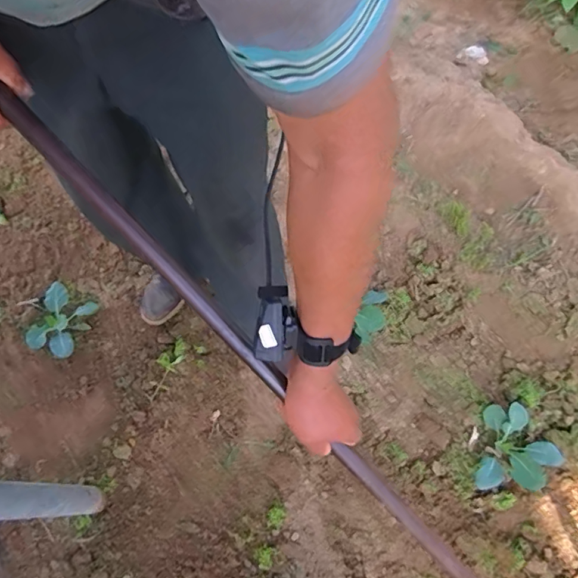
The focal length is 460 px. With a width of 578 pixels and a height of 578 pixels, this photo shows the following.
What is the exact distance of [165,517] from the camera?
103.0cm

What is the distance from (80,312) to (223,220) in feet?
2.374

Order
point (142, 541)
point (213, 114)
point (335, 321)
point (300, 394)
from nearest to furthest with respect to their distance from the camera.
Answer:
point (335, 321), point (300, 394), point (213, 114), point (142, 541)

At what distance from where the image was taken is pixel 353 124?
12.55 inches

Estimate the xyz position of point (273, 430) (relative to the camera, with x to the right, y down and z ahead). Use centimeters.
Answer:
(-3.7, 33.4, 107.8)

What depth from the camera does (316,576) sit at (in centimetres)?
95.4

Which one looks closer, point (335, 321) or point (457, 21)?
point (335, 321)

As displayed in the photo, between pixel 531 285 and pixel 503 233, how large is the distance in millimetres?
155

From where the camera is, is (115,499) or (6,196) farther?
(6,196)

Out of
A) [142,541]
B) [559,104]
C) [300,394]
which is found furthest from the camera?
[559,104]

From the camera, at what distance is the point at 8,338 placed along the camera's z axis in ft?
3.971

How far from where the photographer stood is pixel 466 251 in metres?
1.221

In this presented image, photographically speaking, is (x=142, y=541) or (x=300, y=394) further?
(x=142, y=541)

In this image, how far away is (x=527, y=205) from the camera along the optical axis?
1241 mm

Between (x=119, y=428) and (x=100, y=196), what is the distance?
790 mm

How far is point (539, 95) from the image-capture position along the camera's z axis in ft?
5.179

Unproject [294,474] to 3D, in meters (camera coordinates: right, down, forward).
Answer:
(0.011, 0.421, 1.036)

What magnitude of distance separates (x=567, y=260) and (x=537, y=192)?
0.199 m

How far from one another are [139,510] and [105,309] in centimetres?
51.7

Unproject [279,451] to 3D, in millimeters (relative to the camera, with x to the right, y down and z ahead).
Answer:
(-23, 377, 1057)

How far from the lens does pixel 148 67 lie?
529 mm

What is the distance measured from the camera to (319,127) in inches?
12.54

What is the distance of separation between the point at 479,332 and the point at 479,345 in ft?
0.111
